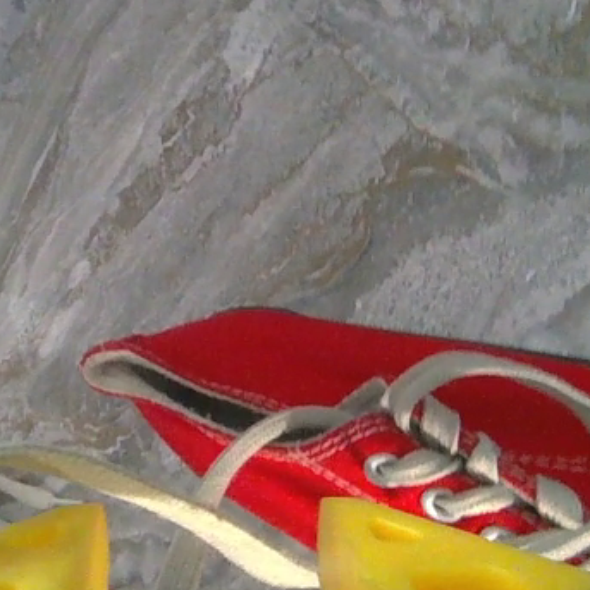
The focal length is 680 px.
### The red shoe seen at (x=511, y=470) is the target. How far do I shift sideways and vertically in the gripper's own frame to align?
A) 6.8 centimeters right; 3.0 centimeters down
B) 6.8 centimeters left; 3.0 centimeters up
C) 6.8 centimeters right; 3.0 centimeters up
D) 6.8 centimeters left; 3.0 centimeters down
A)

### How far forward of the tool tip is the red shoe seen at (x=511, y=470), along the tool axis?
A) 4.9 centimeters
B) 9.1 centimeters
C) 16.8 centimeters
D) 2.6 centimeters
A)

